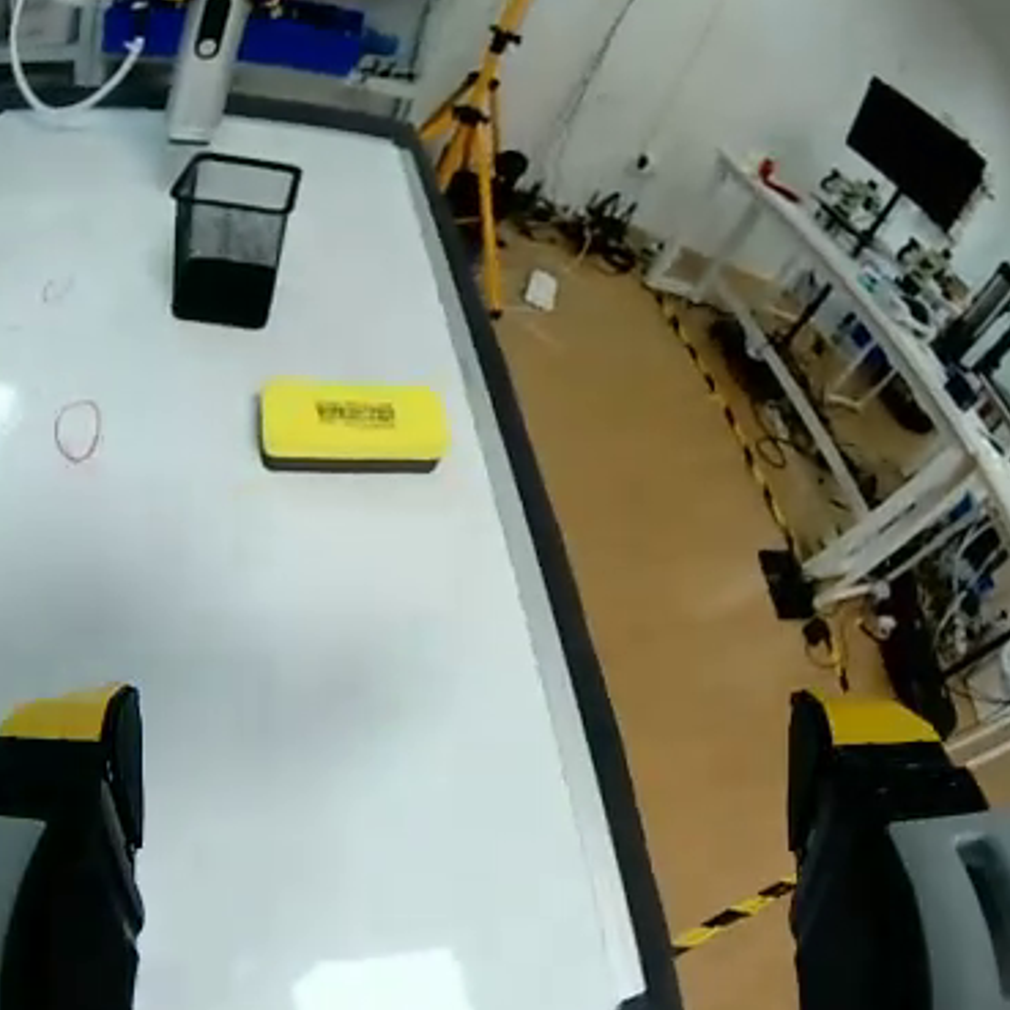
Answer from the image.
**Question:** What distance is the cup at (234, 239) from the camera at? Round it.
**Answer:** 0.32 m

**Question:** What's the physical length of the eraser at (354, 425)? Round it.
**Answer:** 0.11 m

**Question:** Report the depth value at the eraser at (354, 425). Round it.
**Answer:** 0.32 m

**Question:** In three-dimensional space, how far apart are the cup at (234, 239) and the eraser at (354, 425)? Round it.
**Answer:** 0.14 m

